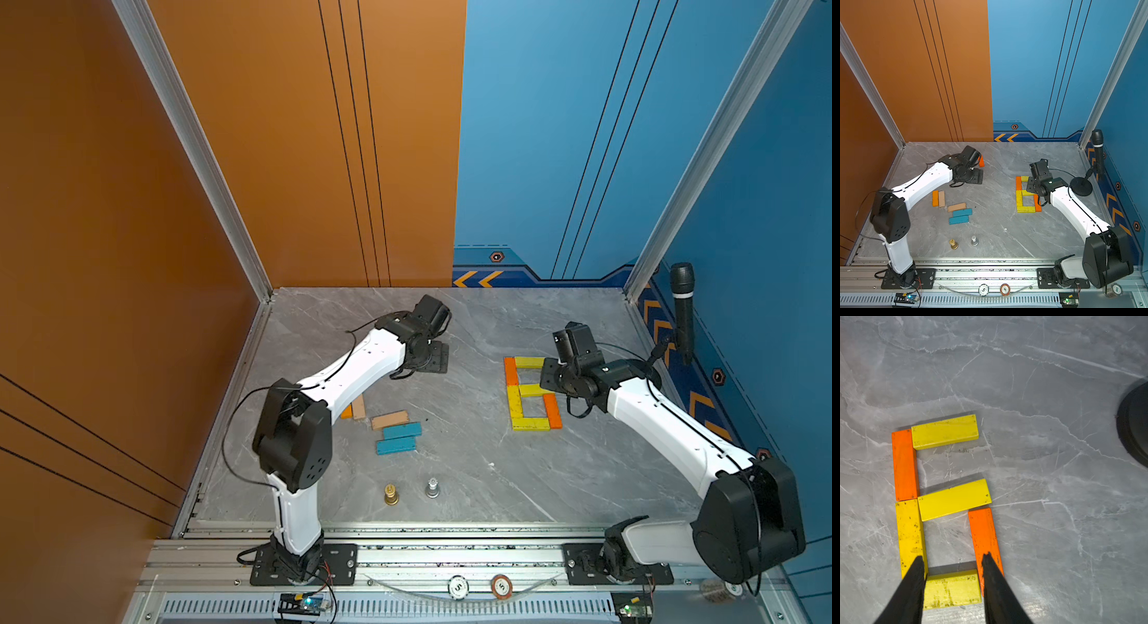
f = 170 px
Q: What's the distance between the yellow bottom block at (952,590) and the grey marbled desk at (1059,529)?
A: 14.5 cm
Q: distance from camera to the grey marbled desk at (1059,529)?
A: 23.7 cm
Q: Is the gap between the camera and the orange side block at (983,534) smaller than 9 cm?
A: No
Q: What is the distance between the camera and pixel (1023,367)?
A: 26.6 cm
Q: I'm wondering how far pixel (913,400) is from pixel (857,548).
A: 21.1 cm
Q: how far pixel (1015,490) from the orange side block at (983,534)
A: 6.7 cm
Q: Which is farther out, pixel (923,581) or the yellow bottom block at (952,590)?
A: The yellow bottom block at (952,590)
